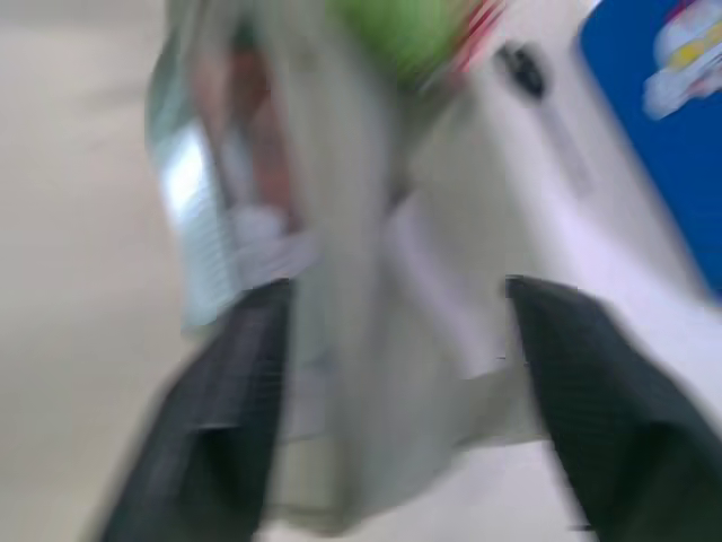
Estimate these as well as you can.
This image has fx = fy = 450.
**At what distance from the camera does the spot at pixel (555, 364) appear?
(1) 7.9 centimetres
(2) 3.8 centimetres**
(1) 7.9 centimetres

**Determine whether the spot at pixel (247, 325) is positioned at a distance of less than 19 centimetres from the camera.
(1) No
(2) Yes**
(2) Yes

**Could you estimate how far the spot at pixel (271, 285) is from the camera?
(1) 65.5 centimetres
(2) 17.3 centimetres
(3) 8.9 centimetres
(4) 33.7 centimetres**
(3) 8.9 centimetres

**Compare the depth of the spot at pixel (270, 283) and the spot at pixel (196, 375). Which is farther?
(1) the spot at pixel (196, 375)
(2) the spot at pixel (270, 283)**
(2) the spot at pixel (270, 283)

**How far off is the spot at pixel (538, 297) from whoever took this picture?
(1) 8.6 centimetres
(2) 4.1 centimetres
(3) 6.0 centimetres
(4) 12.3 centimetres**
(1) 8.6 centimetres

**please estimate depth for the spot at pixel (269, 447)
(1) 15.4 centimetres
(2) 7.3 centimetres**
(2) 7.3 centimetres

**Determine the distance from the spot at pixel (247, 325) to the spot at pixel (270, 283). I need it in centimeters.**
1.6 centimetres

